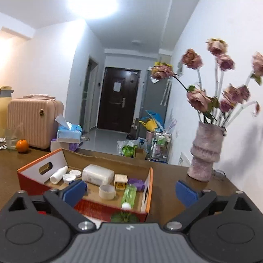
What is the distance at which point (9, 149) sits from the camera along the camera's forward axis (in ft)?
1.75

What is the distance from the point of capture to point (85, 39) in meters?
2.76

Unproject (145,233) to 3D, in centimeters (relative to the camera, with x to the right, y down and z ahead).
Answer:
(0.5, 3.9, 4.8)

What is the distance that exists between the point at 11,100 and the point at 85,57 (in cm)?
294.2

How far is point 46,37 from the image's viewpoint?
2.44 meters

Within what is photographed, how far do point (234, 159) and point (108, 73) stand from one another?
465.9cm

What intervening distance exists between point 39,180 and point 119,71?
185.69 inches

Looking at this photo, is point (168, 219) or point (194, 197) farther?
point (168, 219)

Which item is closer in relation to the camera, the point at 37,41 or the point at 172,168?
the point at 172,168

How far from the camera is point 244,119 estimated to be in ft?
1.84

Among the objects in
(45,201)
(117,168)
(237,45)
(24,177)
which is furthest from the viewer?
(237,45)

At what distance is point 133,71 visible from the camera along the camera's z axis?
4.55 metres

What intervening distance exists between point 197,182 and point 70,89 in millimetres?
2858

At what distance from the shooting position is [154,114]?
2.70m

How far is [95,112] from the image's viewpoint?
4626 millimetres

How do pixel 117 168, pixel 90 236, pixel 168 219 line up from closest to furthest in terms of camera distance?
pixel 90 236 → pixel 168 219 → pixel 117 168

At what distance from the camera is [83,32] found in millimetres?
2560

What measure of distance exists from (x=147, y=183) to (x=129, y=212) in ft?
0.54

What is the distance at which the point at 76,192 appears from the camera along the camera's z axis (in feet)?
0.35

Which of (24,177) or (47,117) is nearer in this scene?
(24,177)

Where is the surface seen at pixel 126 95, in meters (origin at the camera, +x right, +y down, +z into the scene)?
(-0.169, -1.142, 4.700)

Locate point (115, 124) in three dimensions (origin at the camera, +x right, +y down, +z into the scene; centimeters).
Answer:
(-51.8, -22.1, 485.8)

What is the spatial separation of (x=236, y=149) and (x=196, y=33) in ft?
4.96
